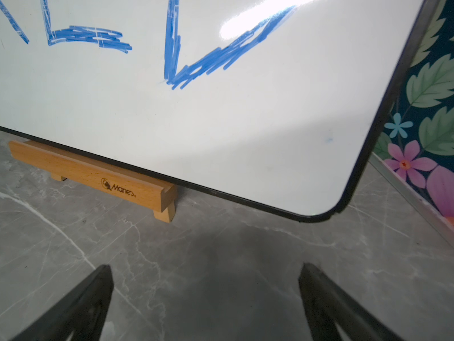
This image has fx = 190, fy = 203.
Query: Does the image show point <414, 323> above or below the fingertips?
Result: below
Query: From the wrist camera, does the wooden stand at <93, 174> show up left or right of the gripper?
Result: left
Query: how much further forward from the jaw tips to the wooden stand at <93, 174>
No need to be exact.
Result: 9 centimeters
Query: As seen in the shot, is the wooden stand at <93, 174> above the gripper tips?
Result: yes
